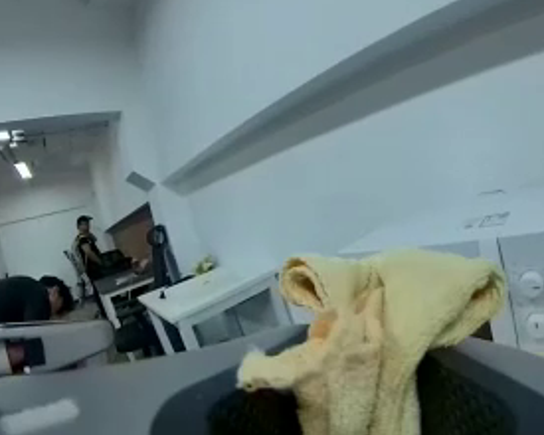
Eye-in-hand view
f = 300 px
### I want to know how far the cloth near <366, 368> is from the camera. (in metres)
0.081 metres, roughly.

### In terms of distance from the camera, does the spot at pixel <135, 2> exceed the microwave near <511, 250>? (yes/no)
yes

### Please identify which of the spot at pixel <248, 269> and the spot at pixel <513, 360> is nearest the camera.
It looks like the spot at pixel <513, 360> is nearer.

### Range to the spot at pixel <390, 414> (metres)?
0.081 metres from the camera.

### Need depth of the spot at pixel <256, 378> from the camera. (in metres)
It's about 0.077 metres away.

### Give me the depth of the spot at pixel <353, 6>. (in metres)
The spot at pixel <353, 6> sits about 0.732 metres away.

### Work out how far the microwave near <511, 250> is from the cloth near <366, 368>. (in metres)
0.414 metres

